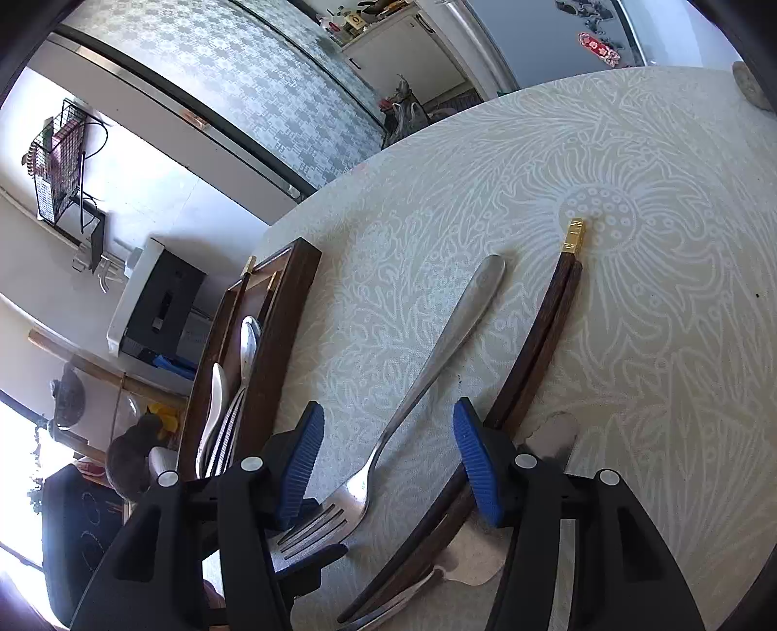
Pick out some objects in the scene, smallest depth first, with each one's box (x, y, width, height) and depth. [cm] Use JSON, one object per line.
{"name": "dark wooden chopstick", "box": [338, 220, 246, 403], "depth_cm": 10.4}
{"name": "silver metal fork", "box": [272, 255, 234, 306], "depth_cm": 13.7}

